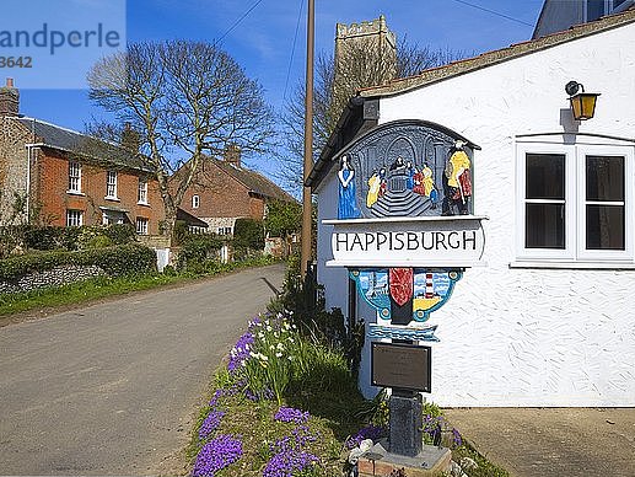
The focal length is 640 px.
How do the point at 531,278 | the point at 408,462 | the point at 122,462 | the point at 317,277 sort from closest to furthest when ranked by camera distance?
the point at 408,462
the point at 122,462
the point at 531,278
the point at 317,277

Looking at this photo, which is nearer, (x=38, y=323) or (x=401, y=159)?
(x=401, y=159)

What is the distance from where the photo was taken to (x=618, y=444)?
583cm

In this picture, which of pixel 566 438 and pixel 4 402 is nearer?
pixel 566 438

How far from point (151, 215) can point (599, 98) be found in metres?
34.8

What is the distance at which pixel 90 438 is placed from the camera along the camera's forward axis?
600cm

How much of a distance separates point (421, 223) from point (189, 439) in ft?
10.4

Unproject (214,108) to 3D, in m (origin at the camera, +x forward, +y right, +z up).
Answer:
(31.35, -5.07, 6.36)

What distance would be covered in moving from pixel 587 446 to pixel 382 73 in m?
25.0

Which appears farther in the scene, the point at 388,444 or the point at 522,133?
the point at 522,133

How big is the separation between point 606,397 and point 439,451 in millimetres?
3181

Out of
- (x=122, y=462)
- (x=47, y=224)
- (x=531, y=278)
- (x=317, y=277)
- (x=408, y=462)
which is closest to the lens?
(x=408, y=462)

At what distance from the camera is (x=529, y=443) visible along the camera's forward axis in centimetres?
583

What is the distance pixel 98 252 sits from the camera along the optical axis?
2251 cm

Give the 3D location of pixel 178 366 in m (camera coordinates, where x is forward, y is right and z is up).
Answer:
(9.70, -2.11, -1.95)

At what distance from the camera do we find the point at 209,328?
45.0 ft

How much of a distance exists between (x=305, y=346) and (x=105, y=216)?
94.0ft

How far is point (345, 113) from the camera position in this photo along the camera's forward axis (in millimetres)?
7717

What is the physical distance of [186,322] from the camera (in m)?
14.6

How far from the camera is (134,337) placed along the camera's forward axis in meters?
12.4

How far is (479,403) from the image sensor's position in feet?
22.7

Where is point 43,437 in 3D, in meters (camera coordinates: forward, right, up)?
(6.00, -2.58, -1.87)

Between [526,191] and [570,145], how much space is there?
69cm
